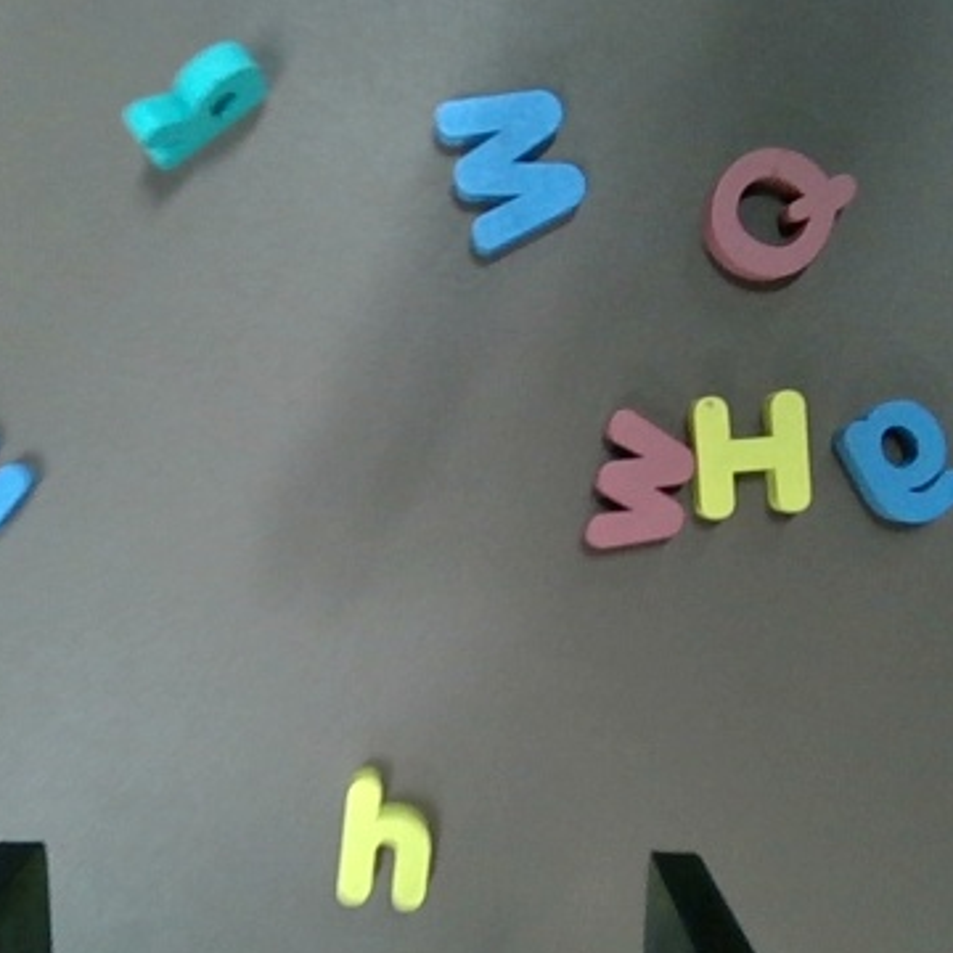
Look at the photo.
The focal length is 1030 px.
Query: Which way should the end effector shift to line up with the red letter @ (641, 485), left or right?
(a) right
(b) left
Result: (a) right
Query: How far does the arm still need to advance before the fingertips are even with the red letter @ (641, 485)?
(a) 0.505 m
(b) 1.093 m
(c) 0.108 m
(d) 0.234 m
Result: (c) 0.108 m
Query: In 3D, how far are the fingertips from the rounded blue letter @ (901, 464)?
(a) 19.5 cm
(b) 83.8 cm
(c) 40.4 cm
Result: (a) 19.5 cm
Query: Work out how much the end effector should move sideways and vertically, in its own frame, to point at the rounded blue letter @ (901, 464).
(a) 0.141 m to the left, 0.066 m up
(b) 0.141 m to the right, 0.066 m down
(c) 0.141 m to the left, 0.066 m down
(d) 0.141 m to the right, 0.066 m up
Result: (d) 0.141 m to the right, 0.066 m up
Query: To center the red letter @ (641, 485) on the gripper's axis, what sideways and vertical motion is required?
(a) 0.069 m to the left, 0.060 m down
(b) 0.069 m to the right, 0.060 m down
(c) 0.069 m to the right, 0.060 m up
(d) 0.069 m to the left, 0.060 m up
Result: (c) 0.069 m to the right, 0.060 m up
